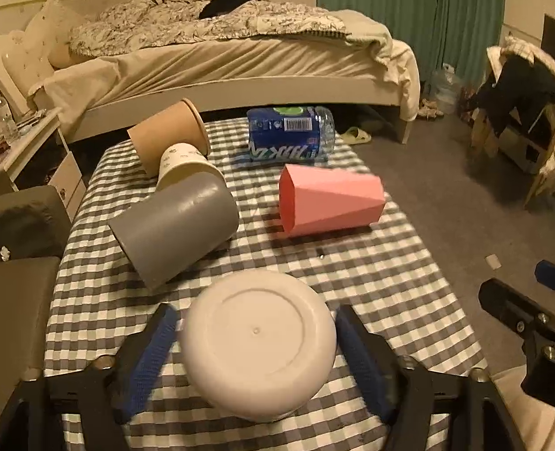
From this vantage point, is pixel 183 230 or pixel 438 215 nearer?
pixel 183 230

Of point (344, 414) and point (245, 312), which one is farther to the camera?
point (344, 414)

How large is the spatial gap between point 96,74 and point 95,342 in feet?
3.98

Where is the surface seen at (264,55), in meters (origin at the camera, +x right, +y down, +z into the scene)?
(-0.041, -0.736, 1.015)

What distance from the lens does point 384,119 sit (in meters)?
1.59

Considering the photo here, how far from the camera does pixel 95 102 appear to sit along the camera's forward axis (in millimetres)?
928

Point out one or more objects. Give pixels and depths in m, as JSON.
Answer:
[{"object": "grey-and-white checked cloth", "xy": [375, 285], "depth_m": 0.234}, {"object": "blue-labelled bottle", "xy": [287, 134], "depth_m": 0.324}, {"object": "pink faceted cup", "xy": [331, 205], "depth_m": 0.239}, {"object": "smooth white plastic cup", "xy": [258, 344], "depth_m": 0.099}, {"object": "grey cup", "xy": [176, 232], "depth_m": 0.200}, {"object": "tan cup", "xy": [170, 139], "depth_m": 0.296}]

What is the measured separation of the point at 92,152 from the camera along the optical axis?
4.082 feet

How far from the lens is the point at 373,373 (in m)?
0.07

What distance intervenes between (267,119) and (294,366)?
0.960ft

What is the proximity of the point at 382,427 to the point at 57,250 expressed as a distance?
0.71m

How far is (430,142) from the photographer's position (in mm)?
1570

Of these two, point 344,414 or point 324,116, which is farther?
point 324,116

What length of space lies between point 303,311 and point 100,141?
161.6cm

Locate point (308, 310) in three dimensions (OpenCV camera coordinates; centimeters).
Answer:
(1.3, 3.5, 10.9)

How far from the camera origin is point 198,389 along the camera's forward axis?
9.4 centimetres

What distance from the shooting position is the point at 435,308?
0.708 feet

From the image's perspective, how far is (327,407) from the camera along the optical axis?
16.1 cm
